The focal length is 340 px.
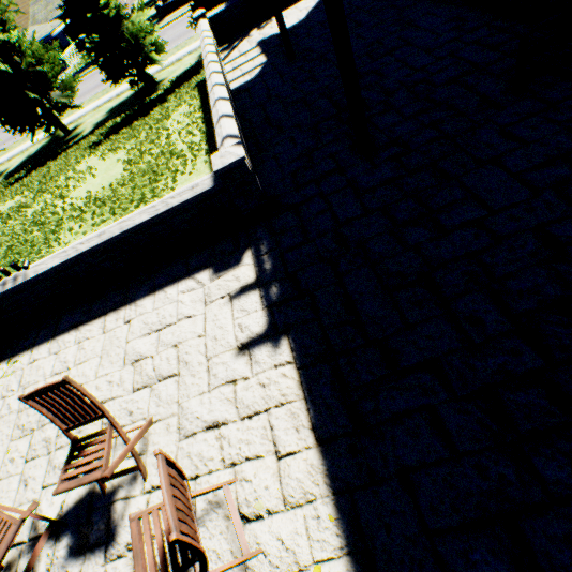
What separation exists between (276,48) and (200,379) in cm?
916

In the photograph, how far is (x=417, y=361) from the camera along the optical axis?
3009 millimetres

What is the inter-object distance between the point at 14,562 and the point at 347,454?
345cm

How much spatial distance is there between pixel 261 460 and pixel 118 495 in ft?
5.03

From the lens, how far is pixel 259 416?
3.22 m

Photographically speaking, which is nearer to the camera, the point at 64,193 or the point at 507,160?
the point at 507,160

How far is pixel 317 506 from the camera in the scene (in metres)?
2.62

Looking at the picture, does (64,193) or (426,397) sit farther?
(64,193)

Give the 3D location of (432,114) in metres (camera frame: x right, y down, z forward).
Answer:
(2.07, -2.44, 4.99)

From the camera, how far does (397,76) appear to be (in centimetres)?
596

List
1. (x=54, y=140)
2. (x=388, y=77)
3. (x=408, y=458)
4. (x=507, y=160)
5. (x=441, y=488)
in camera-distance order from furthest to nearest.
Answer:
(x=54, y=140), (x=388, y=77), (x=507, y=160), (x=408, y=458), (x=441, y=488)

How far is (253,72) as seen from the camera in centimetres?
878

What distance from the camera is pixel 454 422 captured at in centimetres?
264

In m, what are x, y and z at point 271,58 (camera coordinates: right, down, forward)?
(-0.39, -5.87, 8.88)

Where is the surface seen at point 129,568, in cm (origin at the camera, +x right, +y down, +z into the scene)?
(-133, 239, 282)

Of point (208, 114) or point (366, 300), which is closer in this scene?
point (366, 300)

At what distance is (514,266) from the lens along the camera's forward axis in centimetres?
321

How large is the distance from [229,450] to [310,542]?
1.00 metres

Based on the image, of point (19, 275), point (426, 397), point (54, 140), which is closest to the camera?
point (426, 397)

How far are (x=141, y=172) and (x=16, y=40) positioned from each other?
1353 cm

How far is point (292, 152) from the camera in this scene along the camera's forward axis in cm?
577

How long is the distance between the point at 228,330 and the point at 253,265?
3.20 feet

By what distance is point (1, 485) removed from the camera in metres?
3.82
